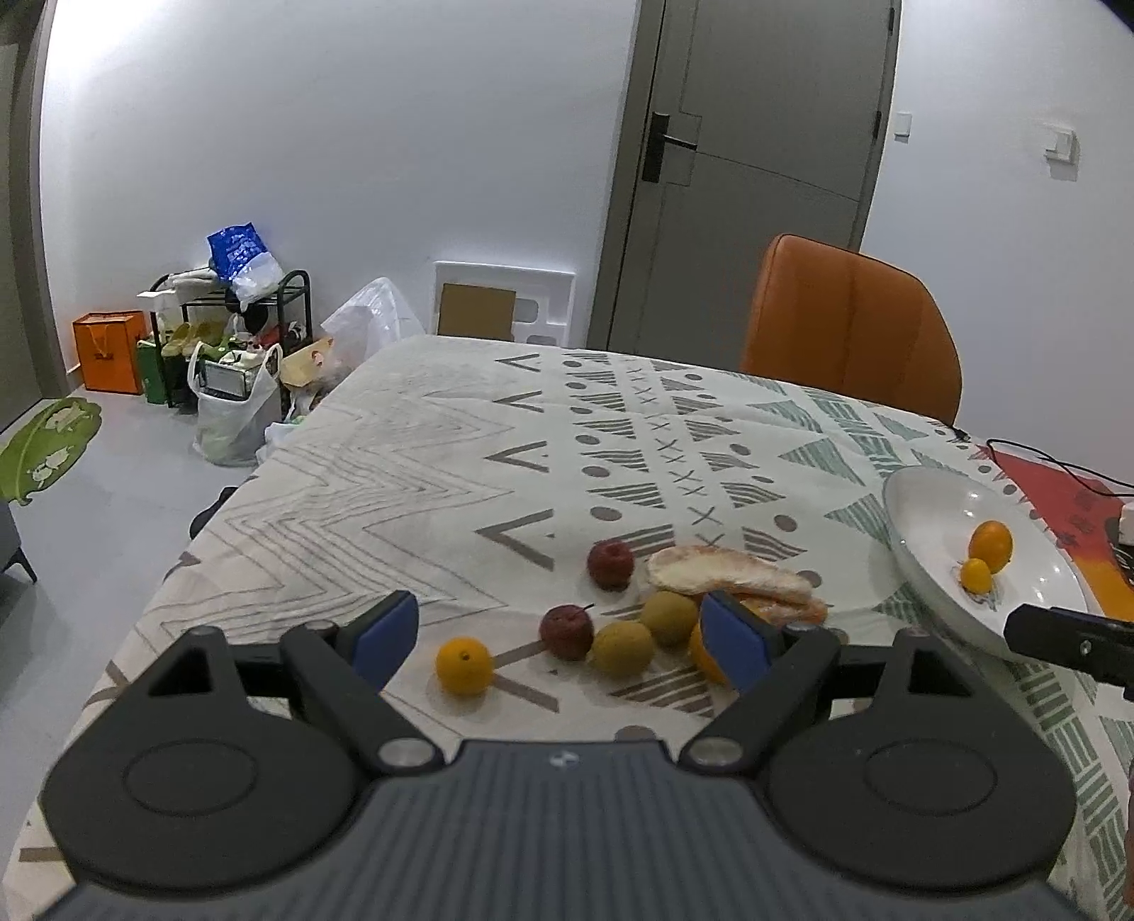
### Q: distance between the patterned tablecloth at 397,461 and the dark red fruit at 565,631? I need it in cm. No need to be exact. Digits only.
17

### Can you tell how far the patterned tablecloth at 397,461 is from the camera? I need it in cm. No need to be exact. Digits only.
33

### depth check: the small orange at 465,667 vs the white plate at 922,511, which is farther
white plate

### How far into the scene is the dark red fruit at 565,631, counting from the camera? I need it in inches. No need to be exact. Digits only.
9

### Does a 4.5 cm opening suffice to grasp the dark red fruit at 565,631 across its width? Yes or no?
Yes.

